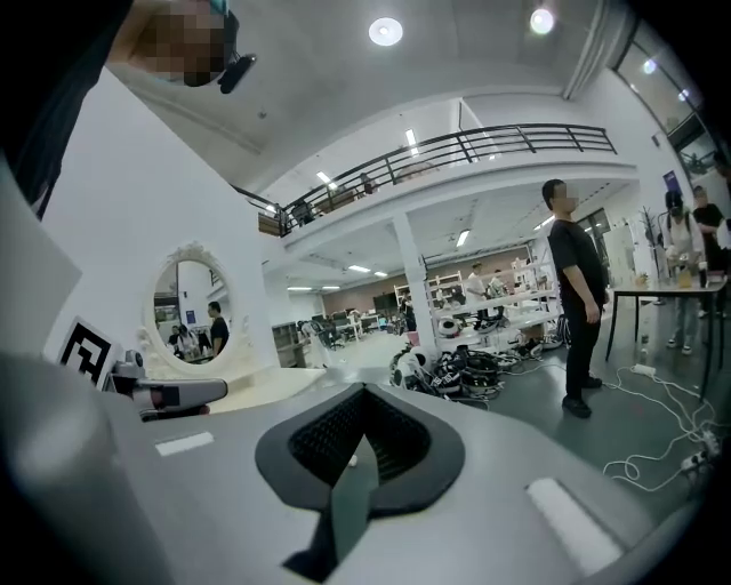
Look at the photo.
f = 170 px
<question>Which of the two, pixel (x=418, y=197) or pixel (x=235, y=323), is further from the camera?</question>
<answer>pixel (x=418, y=197)</answer>
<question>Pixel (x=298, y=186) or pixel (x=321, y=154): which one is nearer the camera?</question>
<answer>pixel (x=321, y=154)</answer>
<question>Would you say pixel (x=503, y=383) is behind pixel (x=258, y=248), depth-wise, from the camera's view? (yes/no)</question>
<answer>yes</answer>
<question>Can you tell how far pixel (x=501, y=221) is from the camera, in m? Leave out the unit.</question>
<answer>3.24</answer>
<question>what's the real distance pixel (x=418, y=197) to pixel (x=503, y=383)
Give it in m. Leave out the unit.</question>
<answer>2.66</answer>
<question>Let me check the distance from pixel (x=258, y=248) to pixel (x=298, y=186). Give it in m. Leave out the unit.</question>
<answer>4.07</answer>
